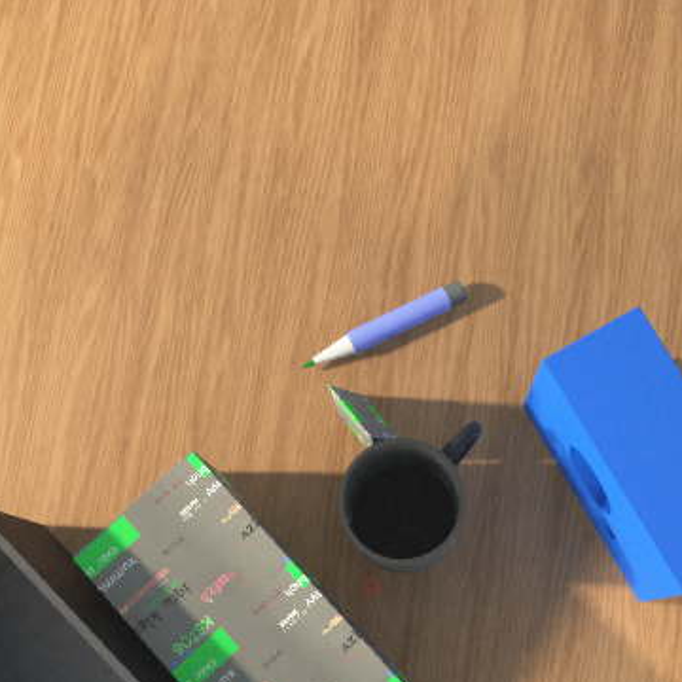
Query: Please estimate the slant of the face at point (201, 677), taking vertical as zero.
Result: About 90 deg
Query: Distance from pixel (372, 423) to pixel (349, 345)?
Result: About 77mm
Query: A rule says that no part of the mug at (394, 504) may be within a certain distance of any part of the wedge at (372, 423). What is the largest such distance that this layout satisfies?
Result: About 6mm
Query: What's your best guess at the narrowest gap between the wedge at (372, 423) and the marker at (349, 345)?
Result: About 29mm
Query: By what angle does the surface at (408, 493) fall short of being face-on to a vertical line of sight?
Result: About 0 deg
